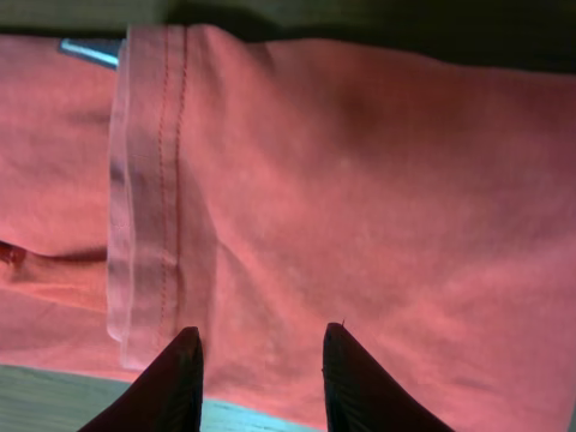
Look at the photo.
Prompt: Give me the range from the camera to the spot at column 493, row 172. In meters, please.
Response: approximately 0.151 meters

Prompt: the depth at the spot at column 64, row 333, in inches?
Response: approximately 7.5 inches

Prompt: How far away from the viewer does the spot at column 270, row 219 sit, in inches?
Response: approximately 6.3 inches

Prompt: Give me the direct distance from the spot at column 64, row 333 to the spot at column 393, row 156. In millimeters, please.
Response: approximately 179 millimeters

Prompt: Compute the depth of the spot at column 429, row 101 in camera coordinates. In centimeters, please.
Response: approximately 14.7 centimeters

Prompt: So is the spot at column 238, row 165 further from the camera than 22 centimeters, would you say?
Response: nope

